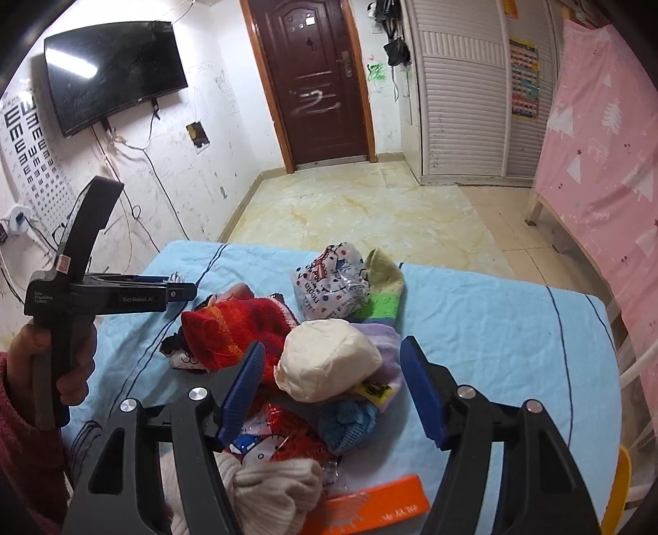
The distance from the camera to the spot at x=392, y=139 comes out to 2.08m.
The spot at x=311, y=366 and the spot at x=325, y=152 sit about 2.49m from each other.
A string stretched from the spot at x=441, y=393 to the spot at x=334, y=127 would measure 2.46m.
The distance from the camera to the spot at x=281, y=241 is 1.59m.
The actual distance between the spot at x=392, y=139 and the spot at x=244, y=204 is close to 1.49m.
